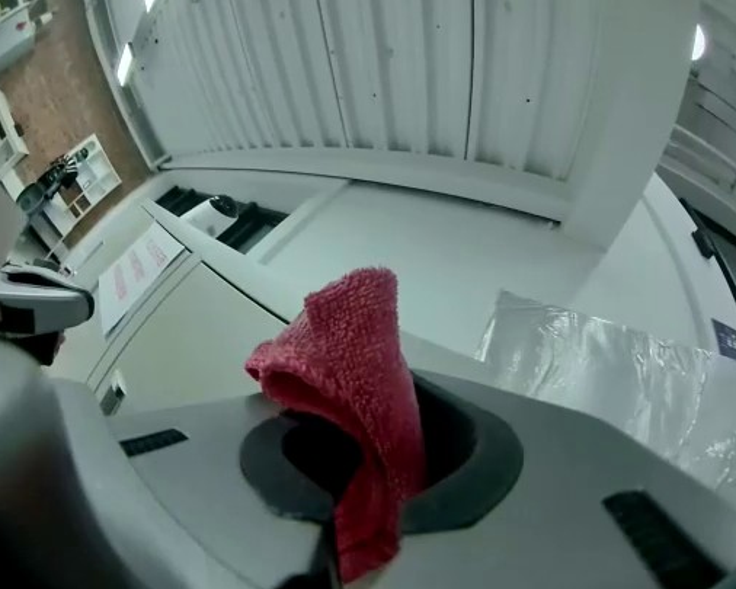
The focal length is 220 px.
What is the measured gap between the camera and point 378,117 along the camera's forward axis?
0.928 metres

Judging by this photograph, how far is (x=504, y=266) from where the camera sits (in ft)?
2.218

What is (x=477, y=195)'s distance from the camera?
0.825 m

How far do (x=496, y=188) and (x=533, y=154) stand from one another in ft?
0.841

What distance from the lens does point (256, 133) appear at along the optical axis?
57.67 inches

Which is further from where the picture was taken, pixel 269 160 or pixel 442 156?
pixel 269 160

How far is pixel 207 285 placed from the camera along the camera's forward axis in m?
0.190

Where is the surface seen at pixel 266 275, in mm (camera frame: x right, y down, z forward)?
(-87, -15, 182)

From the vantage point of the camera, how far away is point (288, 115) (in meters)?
1.187

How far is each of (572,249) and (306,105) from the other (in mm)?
1630

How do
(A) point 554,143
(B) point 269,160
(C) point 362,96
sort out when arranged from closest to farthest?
1. (A) point 554,143
2. (C) point 362,96
3. (B) point 269,160

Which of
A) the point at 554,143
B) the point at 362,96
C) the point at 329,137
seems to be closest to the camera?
the point at 554,143

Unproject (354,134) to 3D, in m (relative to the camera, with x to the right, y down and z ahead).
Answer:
(-0.099, -0.938, 1.097)

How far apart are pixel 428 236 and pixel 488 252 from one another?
0.781 feet

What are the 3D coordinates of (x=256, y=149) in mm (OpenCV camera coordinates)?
(-1038, -1272, 1630)

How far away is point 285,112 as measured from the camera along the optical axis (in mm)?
1174

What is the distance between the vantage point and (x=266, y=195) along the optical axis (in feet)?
5.351

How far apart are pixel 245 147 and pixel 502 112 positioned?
2158mm

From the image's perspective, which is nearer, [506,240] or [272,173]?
[506,240]

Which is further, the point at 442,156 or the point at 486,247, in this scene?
the point at 442,156

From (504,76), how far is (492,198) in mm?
519

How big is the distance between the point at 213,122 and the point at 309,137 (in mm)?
1451

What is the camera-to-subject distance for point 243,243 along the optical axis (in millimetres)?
1759
